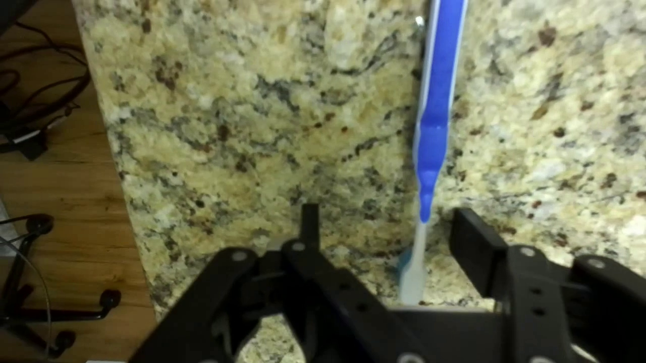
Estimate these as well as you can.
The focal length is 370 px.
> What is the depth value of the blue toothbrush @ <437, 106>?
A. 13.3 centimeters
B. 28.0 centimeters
A
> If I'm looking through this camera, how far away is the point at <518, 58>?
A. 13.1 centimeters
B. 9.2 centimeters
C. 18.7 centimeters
A
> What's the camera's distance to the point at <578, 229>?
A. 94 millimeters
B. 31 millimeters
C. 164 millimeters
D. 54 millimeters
C
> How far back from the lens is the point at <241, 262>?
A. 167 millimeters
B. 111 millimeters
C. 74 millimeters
B
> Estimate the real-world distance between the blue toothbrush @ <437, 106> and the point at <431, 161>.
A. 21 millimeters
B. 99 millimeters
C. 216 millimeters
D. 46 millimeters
A
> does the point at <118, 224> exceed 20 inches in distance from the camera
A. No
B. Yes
B
